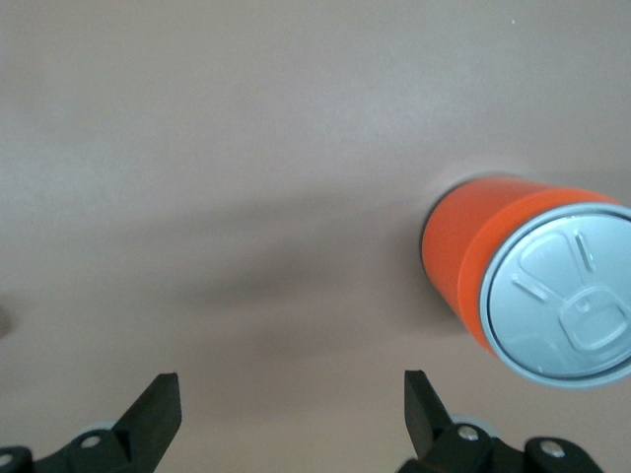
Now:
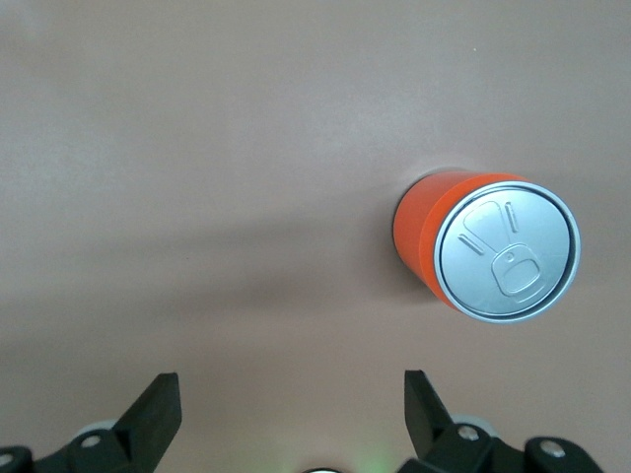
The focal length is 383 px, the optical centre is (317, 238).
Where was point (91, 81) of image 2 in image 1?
[55, 100]
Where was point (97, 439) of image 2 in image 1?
on the gripper
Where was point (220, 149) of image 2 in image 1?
[209, 169]
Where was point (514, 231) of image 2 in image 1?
[589, 270]
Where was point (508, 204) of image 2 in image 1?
[580, 235]
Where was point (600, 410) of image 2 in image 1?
out of view
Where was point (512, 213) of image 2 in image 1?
[586, 247]
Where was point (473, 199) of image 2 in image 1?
[531, 230]
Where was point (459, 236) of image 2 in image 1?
[513, 281]
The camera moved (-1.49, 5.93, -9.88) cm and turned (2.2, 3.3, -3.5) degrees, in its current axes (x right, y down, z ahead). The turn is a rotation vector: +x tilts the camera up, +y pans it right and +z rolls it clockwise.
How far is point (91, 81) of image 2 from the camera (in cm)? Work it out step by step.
Same point in image 1: (55, 100)
Lens distortion: small
Without the rotation = (55, 100) rotated by (-2.2, -3.3, 3.5) degrees = (34, 94)
Parallax in x = 34 − 91 = -57 px
Pixels from centre = 34 − 317 = -283 px
Depth = (focal length × move right − pixels from centre × move ahead) ÷ parallax = (383 × (-1.49) − (-283) × (-9.88)) ÷ (-57) = (-570.67 − 2796.04) ÷ (-57) = -3366.71 ÷ (-57) = 59.1 cm
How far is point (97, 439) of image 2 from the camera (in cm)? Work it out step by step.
Same point in image 1: it moves with the camera, so can't triangulate
Depth ≈ 10.4 cm
